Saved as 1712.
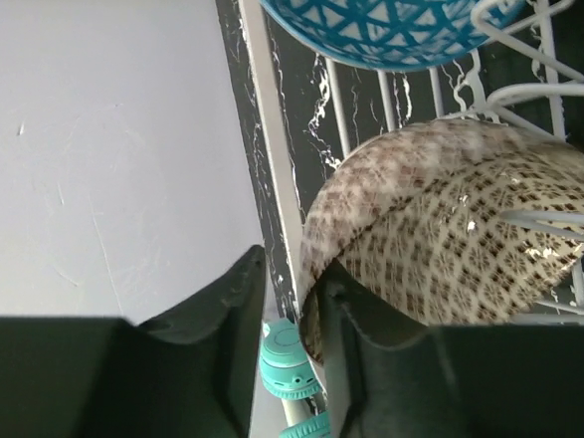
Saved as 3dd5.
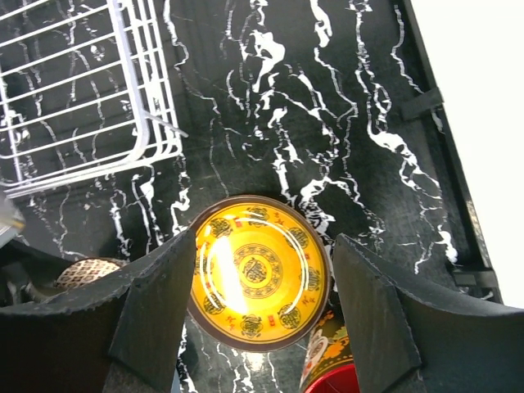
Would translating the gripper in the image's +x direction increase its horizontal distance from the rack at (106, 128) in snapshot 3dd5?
Yep

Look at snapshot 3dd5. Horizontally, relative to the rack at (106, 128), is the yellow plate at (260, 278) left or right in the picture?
Right

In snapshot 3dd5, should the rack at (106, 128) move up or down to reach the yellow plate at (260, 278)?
Down

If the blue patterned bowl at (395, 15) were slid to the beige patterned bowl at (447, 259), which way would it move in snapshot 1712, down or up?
Down

